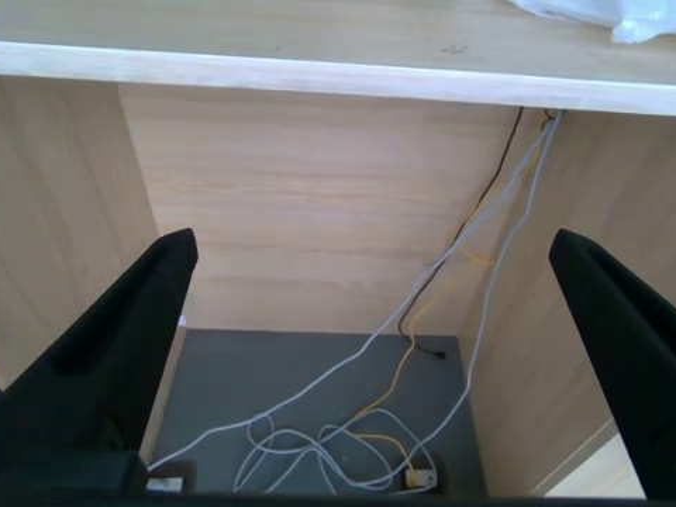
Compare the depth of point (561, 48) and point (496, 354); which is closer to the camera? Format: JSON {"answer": "point (561, 48)"}
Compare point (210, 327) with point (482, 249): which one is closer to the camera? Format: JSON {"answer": "point (482, 249)"}
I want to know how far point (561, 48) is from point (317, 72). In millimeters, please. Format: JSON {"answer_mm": 159}
